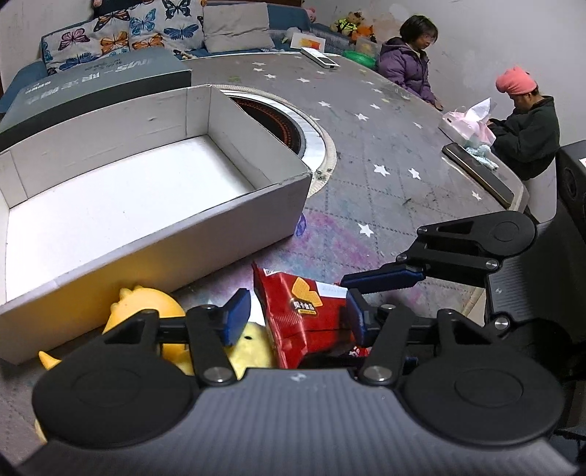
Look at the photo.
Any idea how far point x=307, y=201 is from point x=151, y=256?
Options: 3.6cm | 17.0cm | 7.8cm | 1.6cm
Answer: 17.0cm
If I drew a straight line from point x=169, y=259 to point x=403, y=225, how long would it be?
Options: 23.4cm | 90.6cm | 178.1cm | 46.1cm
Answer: 23.4cm
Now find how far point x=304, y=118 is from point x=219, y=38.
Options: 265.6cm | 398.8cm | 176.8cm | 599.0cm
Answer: 176.8cm
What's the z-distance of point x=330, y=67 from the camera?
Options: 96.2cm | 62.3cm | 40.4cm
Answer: 62.3cm
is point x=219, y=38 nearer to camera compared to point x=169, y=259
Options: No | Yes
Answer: No
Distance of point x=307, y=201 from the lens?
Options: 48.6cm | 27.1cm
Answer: 27.1cm
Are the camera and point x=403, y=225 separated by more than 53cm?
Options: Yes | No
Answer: No
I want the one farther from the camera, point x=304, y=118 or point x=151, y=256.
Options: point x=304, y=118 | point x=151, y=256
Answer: point x=304, y=118
